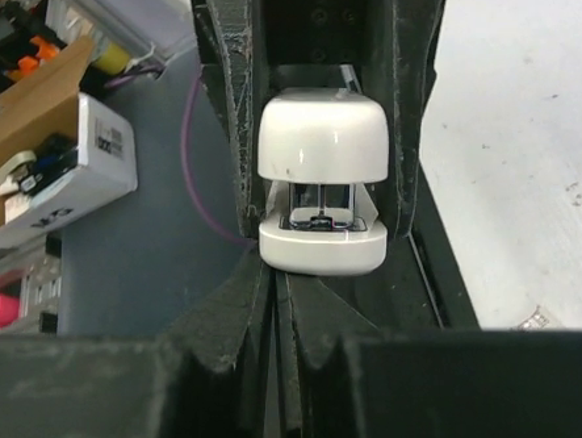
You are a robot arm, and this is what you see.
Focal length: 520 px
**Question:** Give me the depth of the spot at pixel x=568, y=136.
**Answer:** 0.477 m

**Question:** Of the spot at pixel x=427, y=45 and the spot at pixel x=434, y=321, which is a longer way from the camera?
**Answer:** the spot at pixel x=434, y=321

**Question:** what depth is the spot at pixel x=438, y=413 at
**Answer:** 0.032 m

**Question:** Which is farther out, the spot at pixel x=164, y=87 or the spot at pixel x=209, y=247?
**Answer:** the spot at pixel x=164, y=87

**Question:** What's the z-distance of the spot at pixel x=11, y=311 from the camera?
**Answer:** 0.792 m

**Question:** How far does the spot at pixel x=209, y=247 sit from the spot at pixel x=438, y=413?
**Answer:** 0.622 m

